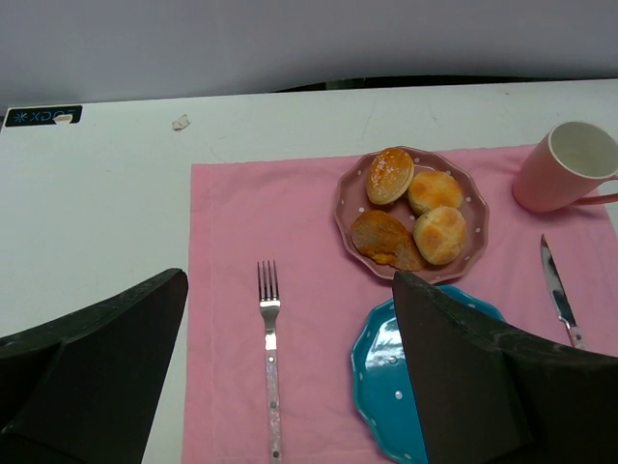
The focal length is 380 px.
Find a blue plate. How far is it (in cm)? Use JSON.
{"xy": [384, 401], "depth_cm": 39.7}
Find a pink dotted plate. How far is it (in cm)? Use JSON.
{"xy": [352, 202], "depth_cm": 49.6}
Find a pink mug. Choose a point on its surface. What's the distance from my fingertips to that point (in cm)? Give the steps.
Where the fingertips would meet: pixel (288, 278), depth ≈ 14.9 cm
Pink mug: pixel (574, 159), depth ≈ 45.5 cm
Ahead = object depth − fingertip depth = 45.5 − 14.9 = 30.6 cm
Right of the fingertips ≈ 33.6 cm
Down from the fingertips ≈ -10.8 cm
Distance = √(ahead² + right² + down²) = √(30.6² + 33.6² + (-10.8)²) = 46.7 cm
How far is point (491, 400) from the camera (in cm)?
7.5
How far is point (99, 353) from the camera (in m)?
0.087
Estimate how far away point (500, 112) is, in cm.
57.5
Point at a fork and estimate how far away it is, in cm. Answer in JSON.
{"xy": [266, 275], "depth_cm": 45.8}
